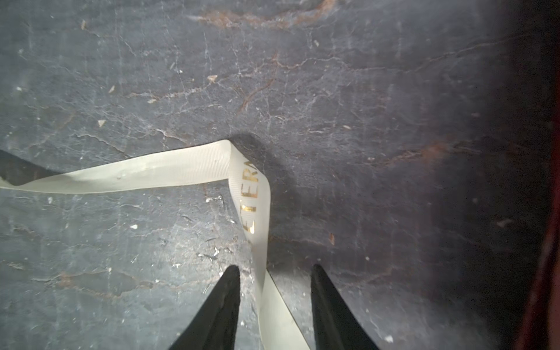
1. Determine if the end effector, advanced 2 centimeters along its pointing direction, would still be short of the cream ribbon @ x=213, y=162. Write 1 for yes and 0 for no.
1
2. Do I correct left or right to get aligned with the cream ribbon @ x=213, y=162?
Left.
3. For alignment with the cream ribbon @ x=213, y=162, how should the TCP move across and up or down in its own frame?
Left: 4.1 centimeters, up: 3.0 centimeters.
